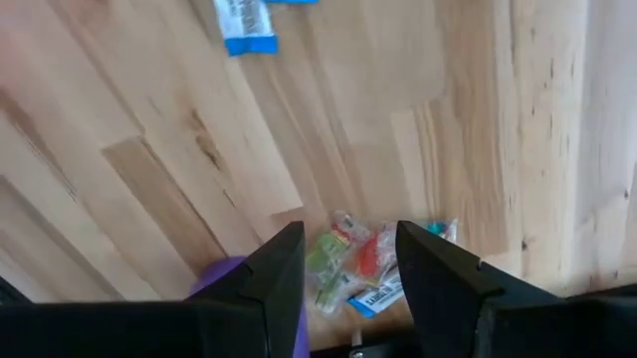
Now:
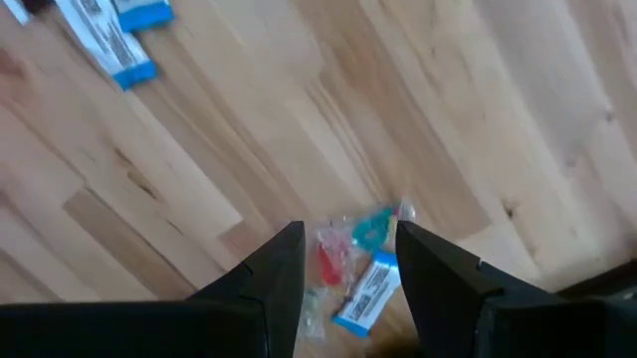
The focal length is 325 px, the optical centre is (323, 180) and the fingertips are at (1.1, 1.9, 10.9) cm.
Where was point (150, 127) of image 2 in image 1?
[242, 100]
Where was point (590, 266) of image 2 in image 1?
[560, 292]
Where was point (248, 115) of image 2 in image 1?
[349, 116]
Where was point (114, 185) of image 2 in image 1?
[176, 144]
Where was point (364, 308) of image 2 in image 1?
[382, 297]
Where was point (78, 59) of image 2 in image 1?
[185, 6]
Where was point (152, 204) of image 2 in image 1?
[212, 172]
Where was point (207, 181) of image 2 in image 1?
[281, 164]
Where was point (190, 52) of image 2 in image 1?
[318, 38]
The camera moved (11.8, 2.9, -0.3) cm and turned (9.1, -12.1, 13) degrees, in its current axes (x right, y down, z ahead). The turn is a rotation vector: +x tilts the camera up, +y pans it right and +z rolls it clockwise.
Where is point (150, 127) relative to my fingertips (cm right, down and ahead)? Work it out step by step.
In image 1: (242, 100)
Lens distortion: small
With the camera's turn undone = (242, 100) rotated by (-9.1, 12.1, -13) degrees = (304, 166)
Shift in x = 304 - 150 = 154 px
Pixels from centre = 304 - 323 = -19 px
Depth = (focal length · move right - pixels from centre · move ahead) / shift = (325 · 11.8 - (-19) · (-0.3)) / 154 = (3835 - 5.7) / 154 = 3829.3 / 154 = 24.9 cm
Right of the camera ≈ -13.4 cm
Down from the camera ≈ -4.1 cm
From the fingertips = (right, down, depth) - fingertips = (-13.4, -4.1, 24.9) - (1.1, 1.9, 10.9) = (-14.5, -6.0, 14.0) cm
Would the fingertips close on that exact spot? no
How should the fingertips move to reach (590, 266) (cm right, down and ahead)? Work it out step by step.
In image 1: (560, 292)
Lens distortion: small
With the camera's turn undone = (560, 292) rotated by (-9.1, 12.1, -13) degrees = (743, 303)
Shift in x = 743 - 590 = 153 px
Pixels from centre = 743 - 323 = 420 px
Depth = (focal length · move right - pixels from centre · move ahead) / shift = (325 · 11.8 - 420 · (-0.3)) / 153 = (3835 - (-126)) / 153 = 3961 / 153 = 25.9 cm
Right of the camera ≈ 21.6 cm
Down from the camera ≈ 7.0 cm
From the fingertips = (right, down, depth) - fingertips = (21.6, 7.0, 25.9) - (1.1, 1.9, 10.9) = (20.5, 5.1, 15.0) cm
Would the fingertips close on that exact spot? no
